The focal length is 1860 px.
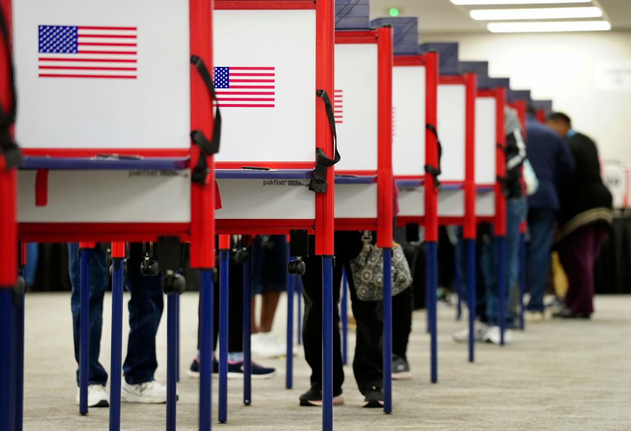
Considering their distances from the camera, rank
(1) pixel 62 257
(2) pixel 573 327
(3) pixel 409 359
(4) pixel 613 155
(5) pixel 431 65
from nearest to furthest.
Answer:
(5) pixel 431 65, (3) pixel 409 359, (2) pixel 573 327, (1) pixel 62 257, (4) pixel 613 155

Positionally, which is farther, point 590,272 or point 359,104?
point 590,272

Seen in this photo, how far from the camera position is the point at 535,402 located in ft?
25.2

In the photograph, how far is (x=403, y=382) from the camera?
8.88 m

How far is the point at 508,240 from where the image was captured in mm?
12867

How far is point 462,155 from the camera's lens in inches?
401

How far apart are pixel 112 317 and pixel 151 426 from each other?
65cm

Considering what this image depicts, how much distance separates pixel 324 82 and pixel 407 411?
1.97 meters

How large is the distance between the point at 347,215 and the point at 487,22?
1708 cm

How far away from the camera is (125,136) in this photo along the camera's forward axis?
4293 mm

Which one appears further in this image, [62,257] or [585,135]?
[62,257]

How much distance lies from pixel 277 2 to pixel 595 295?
1560 centimetres

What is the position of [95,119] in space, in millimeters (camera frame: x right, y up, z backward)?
(-508, 222, -4289)

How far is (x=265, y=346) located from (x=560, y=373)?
77.3 inches

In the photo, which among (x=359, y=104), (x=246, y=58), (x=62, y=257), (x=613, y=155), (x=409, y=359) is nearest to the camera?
(x=246, y=58)

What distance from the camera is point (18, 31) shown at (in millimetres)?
4309

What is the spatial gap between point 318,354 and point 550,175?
7.73 metres

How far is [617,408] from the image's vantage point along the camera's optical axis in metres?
7.48

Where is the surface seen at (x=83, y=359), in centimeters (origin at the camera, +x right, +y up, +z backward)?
(-83, -51, -660)

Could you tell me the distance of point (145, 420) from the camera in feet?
22.2

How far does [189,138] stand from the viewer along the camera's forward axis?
4285 millimetres

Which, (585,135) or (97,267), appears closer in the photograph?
(97,267)

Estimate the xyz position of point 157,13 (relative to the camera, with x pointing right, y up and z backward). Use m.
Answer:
(-0.37, 0.47, -4.34)
